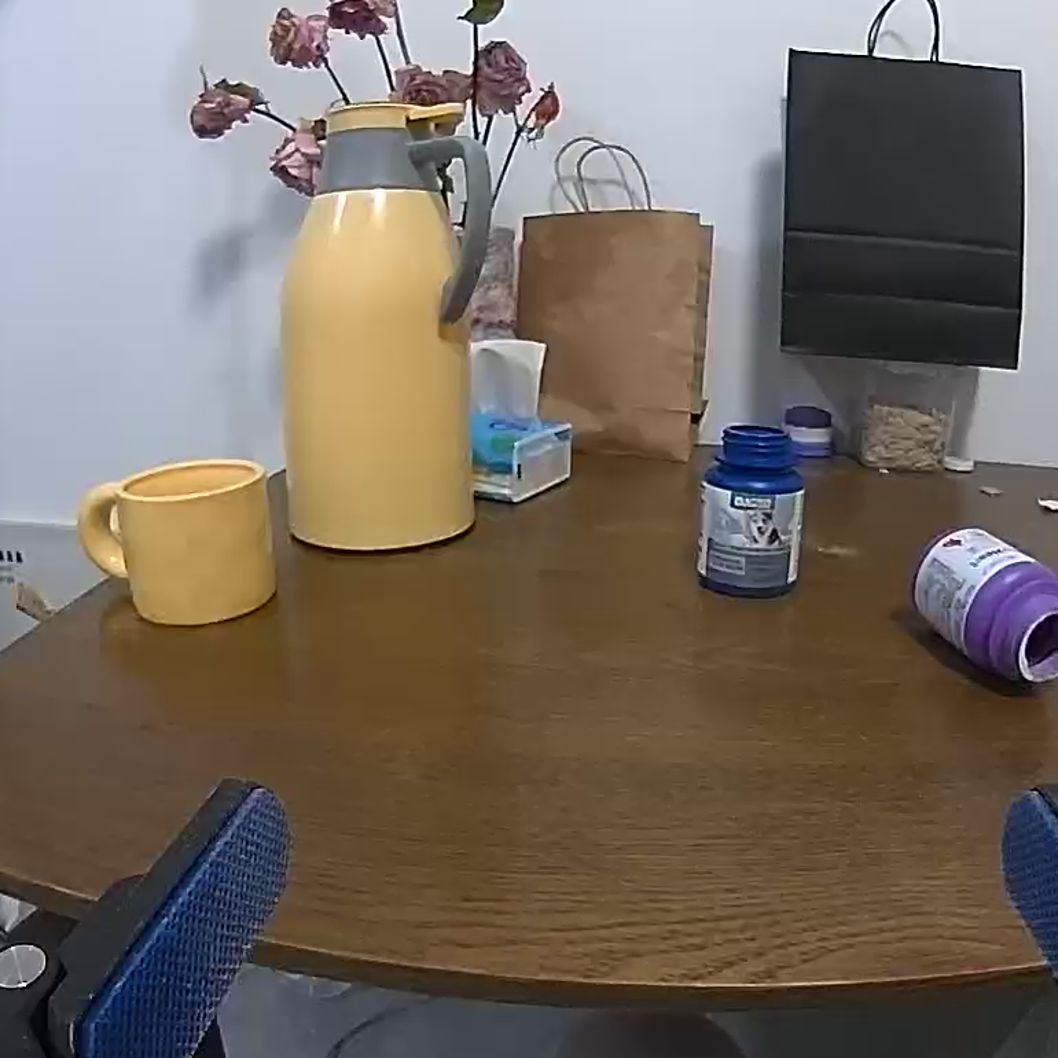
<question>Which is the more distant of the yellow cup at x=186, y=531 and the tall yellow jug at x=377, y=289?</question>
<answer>The tall yellow jug.</answer>
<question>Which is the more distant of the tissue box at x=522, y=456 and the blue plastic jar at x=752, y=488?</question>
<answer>The tissue box.</answer>
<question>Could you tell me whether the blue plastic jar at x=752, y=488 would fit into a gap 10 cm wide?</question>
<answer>yes</answer>
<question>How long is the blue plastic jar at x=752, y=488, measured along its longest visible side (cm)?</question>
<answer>Roughly 10.4 cm.</answer>
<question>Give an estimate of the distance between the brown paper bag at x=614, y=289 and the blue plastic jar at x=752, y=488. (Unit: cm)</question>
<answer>The distance is about 45.2 cm.</answer>
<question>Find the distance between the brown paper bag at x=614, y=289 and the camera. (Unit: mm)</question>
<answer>Depth: 873 mm.</answer>
